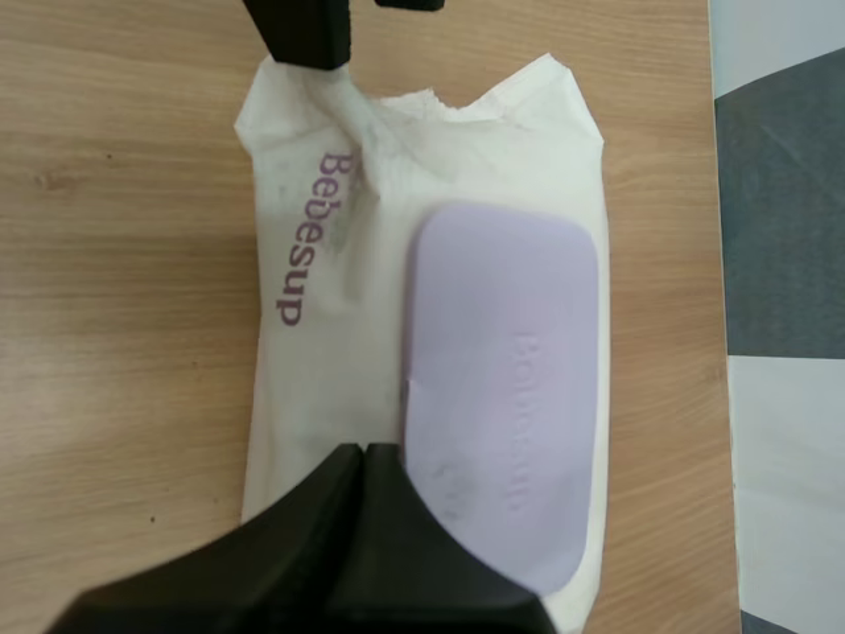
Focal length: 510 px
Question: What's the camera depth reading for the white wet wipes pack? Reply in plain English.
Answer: In this image, the depth of the white wet wipes pack is roughly 12 cm.

